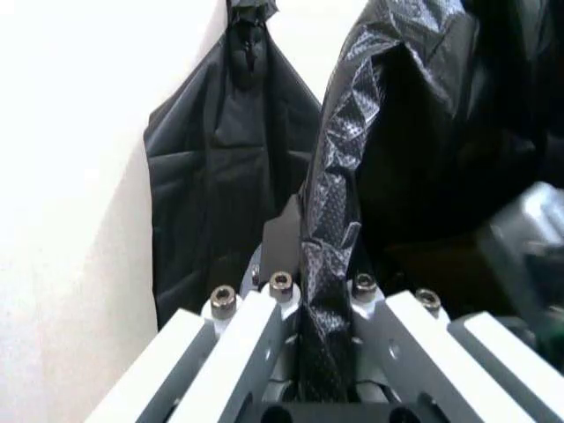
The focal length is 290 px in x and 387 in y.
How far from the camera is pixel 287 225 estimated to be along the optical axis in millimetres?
114

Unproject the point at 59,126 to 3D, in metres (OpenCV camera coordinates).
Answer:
(-0.251, -0.074, 0.324)

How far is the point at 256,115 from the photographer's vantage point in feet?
1.337

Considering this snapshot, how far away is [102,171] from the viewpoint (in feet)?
1.146

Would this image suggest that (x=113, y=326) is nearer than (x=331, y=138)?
No

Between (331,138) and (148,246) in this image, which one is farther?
(148,246)

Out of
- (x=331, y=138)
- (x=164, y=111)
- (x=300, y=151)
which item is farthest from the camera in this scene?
(x=300, y=151)

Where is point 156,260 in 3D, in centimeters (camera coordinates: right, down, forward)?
(-14.4, 4.2, 33.4)

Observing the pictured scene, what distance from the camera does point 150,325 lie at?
1.319ft

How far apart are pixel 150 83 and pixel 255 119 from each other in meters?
0.139

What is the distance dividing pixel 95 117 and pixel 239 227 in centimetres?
20.6

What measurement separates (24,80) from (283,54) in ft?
1.032

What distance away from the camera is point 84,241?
1.151 ft

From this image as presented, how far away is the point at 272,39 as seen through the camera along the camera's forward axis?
1.282ft

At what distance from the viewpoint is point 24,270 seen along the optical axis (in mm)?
328

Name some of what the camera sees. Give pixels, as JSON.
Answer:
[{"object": "bag", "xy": [331, 255]}]

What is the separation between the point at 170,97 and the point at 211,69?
57 millimetres

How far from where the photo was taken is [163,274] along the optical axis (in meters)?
0.342
